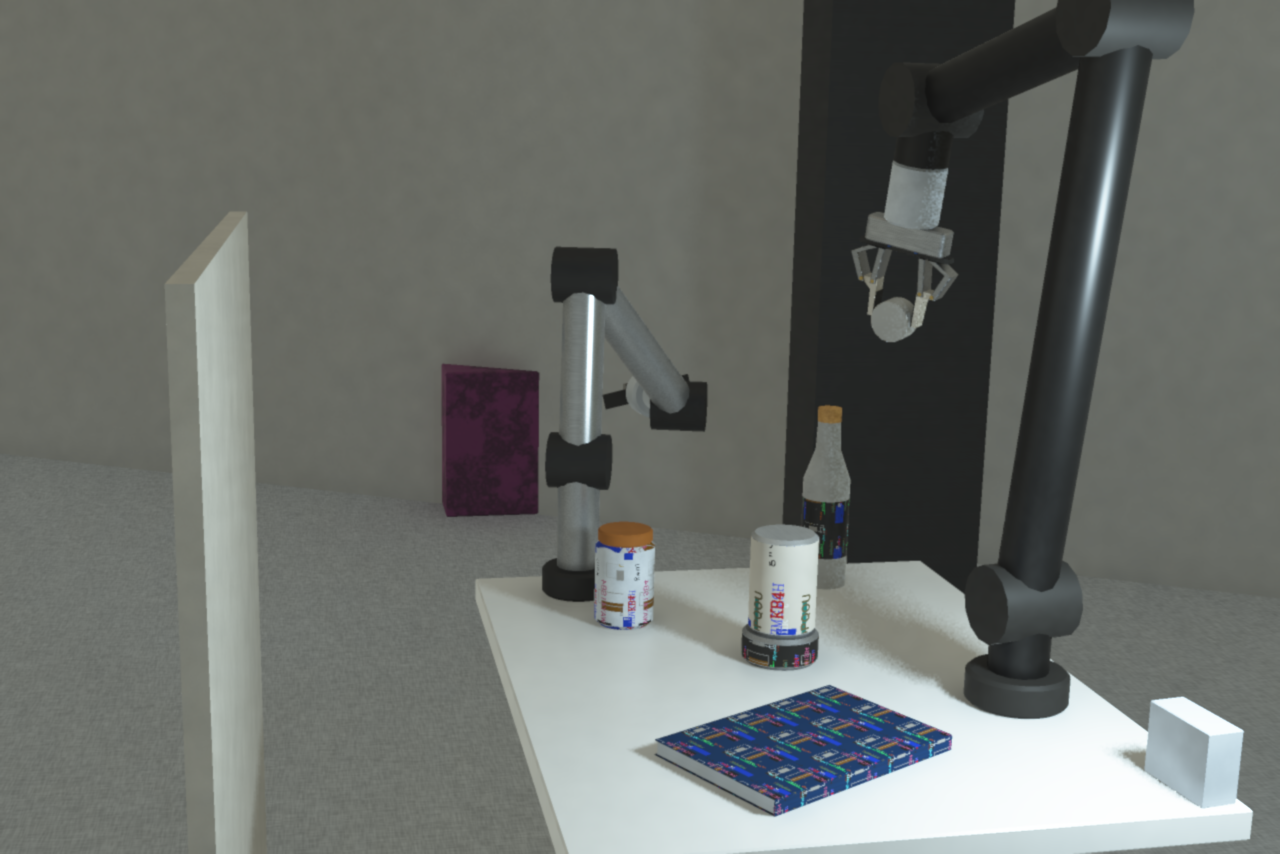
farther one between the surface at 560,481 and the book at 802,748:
The surface at 560,481.
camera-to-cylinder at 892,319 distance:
1.8 m.
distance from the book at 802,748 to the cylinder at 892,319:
0.6 m.
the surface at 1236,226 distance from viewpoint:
3.8 m.
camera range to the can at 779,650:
1.6 m.
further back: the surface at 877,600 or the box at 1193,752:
The surface at 877,600.
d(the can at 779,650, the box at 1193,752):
0.5 m.
